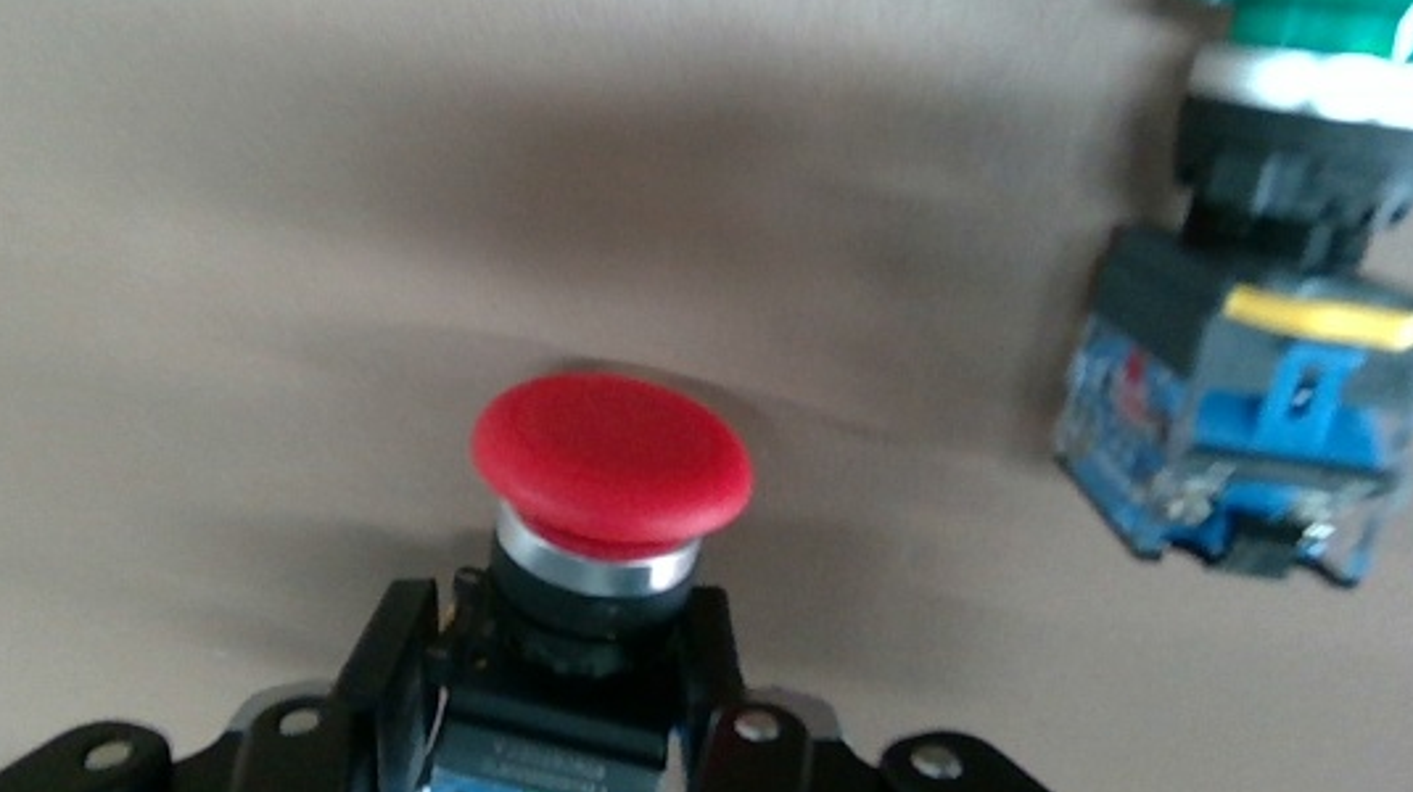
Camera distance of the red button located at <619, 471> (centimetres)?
13.5 cm
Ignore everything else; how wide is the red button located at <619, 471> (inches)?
1.5 in
